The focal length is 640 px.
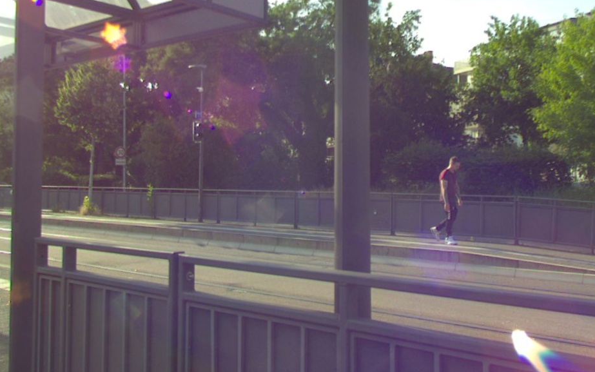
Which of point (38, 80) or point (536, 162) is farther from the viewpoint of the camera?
point (536, 162)

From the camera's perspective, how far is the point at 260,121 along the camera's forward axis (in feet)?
102

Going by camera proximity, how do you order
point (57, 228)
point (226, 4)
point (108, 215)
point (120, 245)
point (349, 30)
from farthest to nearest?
point (108, 215) → point (57, 228) → point (120, 245) → point (226, 4) → point (349, 30)

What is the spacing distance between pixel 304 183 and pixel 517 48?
12.4 meters

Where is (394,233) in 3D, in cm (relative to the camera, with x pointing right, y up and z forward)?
(221, -106, 1509)

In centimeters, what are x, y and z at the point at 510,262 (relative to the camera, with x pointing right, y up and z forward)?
(341, -118, 1069)

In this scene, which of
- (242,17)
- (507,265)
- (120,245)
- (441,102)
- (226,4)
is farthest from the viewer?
(441,102)

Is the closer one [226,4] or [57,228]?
[226,4]

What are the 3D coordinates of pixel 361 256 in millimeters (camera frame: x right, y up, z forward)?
(1201, -1277, 12309)

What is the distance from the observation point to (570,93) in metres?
25.1

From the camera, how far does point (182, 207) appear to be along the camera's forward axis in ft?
64.2

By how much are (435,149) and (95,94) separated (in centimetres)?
1425

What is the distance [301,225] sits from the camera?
16680 millimetres

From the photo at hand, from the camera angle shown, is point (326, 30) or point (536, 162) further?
point (536, 162)

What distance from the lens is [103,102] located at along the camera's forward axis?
2082cm

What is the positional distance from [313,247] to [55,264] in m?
4.97

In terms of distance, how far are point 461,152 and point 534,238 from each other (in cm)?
1585

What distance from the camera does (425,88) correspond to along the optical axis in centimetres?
3138

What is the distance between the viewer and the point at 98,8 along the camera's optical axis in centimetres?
479

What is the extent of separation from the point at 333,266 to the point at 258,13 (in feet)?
26.8

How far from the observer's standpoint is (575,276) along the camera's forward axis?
9.98 m

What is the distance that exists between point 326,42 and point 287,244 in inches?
459

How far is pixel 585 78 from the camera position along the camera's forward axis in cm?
2565
